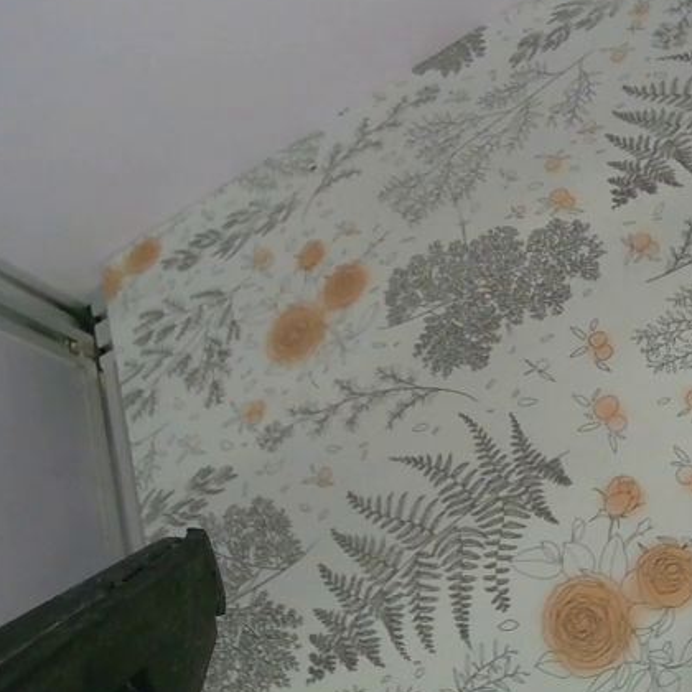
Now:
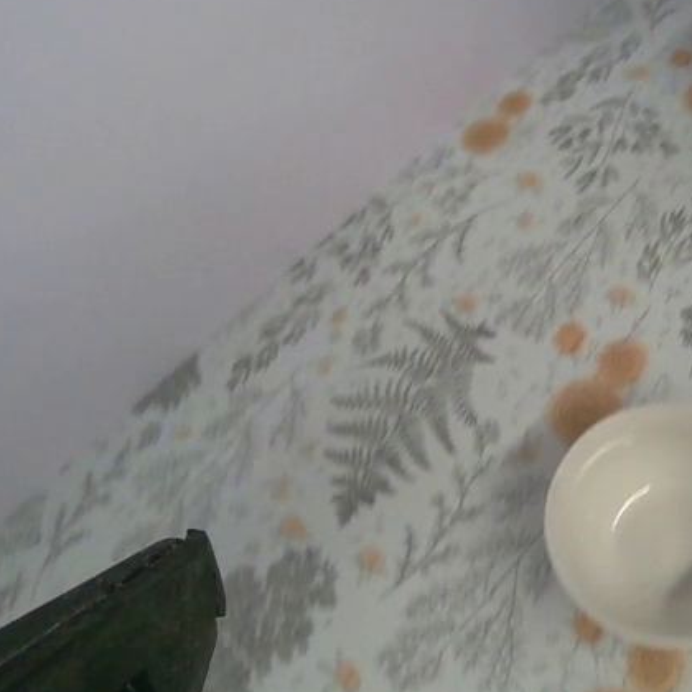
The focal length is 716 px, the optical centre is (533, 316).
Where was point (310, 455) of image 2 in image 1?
[591, 136]
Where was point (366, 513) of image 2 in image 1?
[645, 199]
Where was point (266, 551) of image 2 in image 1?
[532, 215]
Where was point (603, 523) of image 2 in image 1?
out of view
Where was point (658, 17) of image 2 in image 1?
out of view
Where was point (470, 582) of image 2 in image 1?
out of view
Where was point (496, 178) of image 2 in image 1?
out of view
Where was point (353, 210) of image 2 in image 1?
out of view
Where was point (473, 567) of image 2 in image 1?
out of view
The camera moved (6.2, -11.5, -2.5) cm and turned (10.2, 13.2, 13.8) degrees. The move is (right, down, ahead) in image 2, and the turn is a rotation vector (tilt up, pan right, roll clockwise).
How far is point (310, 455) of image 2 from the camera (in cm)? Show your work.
Same point in image 1: (591, 136)
Lens distortion: small
With the camera's turn undone = (591, 136) rotated by (-10.2, -13.2, -13.8) degrees = (398, 276)
Shift in y = 276 - 455 = -179 px
Pixels from centre = 276 - 316 = -40 px
Depth = (focal length · move down - pixels from centre · move ahead) / shift = (716 · (-11.5) - (-40) · (-2.5)) / (-179) = (-8234 - 100) / (-179) = -8334 / (-179) = 46.6 cm
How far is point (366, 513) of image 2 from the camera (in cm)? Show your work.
Same point in image 1: (645, 199)
Lens distortion: small
With the camera's turn undone = (645, 199) rotated by (-10.2, -13.2, -13.8) degrees = (464, 324)
Shift in y = 324 - 513 = -189 px
Pixels from centre = 324 - 316 = 8 px
Depth = (focal length · move down - pixels from centre · move ahead) / shift = (716 · (-11.5) - 8 · (-2.5)) / (-189) = (-8234 - (-20)) / (-189) = -8214 / (-189) = 43.5 cm
